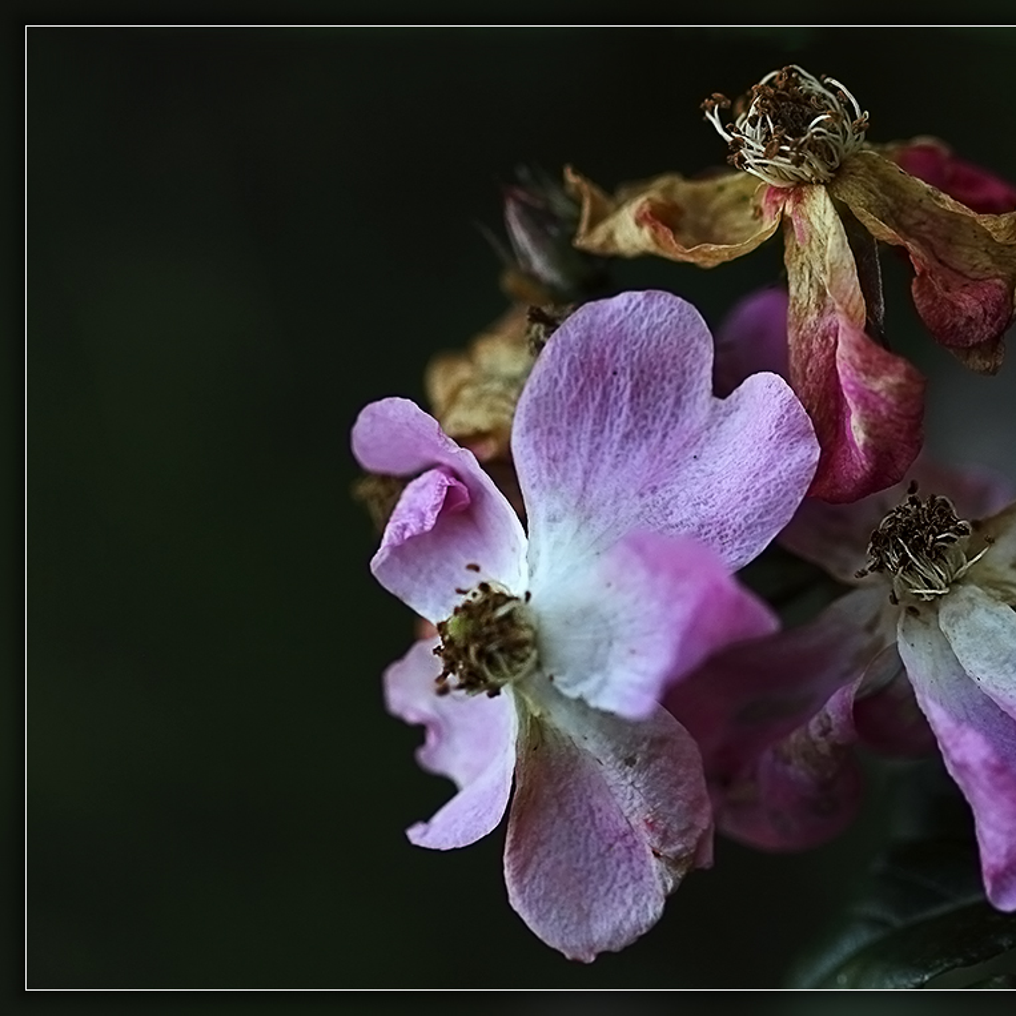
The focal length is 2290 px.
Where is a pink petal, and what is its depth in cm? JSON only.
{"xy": [843, 361], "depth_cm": 18.7}
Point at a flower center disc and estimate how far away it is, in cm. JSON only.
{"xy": [790, 128], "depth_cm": 20.2}
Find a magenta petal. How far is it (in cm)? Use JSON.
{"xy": [653, 436], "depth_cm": 19.6}
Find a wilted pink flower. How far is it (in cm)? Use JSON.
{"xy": [583, 605], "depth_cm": 19.2}
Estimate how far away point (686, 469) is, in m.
0.194
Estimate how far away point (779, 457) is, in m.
0.188
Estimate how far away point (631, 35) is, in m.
0.317
